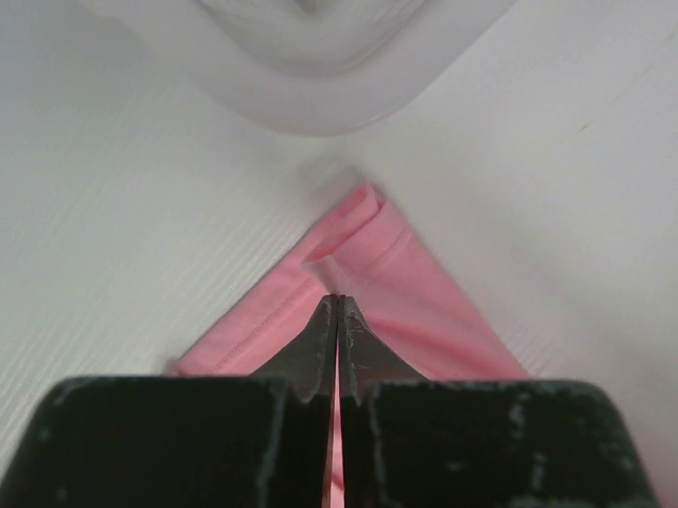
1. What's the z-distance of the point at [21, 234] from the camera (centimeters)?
About 19.9 cm.
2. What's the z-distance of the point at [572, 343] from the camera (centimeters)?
About 23.9 cm.
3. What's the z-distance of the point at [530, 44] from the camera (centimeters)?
About 19.4 cm.
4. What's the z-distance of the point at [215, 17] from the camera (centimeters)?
About 18.0 cm.
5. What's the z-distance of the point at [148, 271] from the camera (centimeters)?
About 20.9 cm.
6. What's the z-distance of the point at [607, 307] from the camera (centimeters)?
About 23.4 cm.
